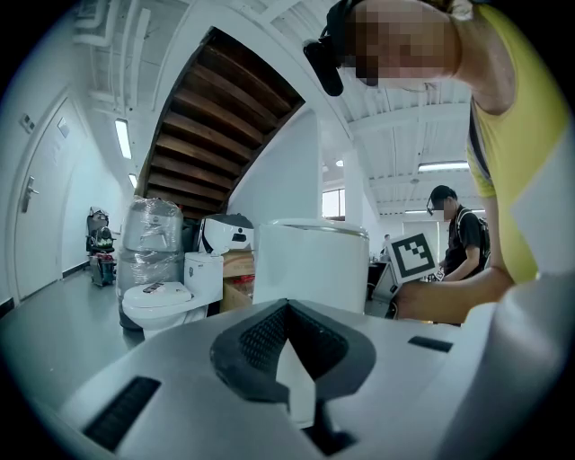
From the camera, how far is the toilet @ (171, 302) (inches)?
24.3
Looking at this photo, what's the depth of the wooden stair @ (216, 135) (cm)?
133.1
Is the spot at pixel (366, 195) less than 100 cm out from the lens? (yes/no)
No.
